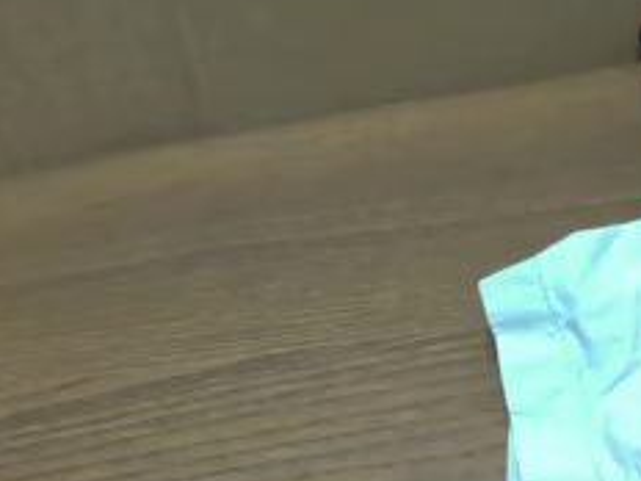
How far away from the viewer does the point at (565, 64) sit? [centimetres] Roughly 63.7 cm.
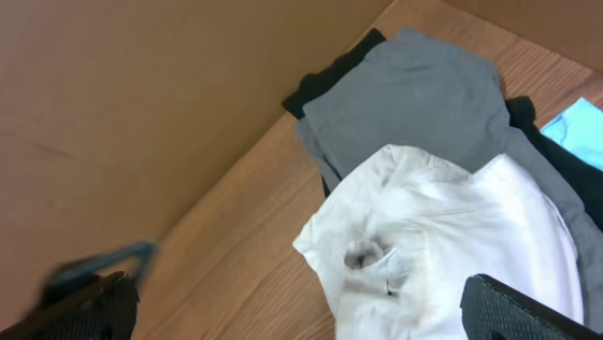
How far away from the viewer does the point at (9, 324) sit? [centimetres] Roughly 74.5 cm.
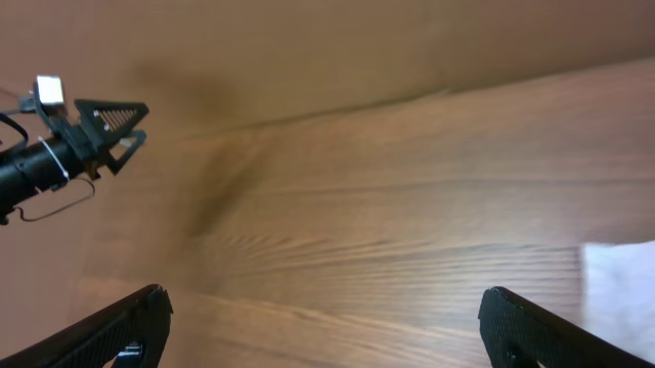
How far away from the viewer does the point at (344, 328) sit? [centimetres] Roughly 51.7 cm.
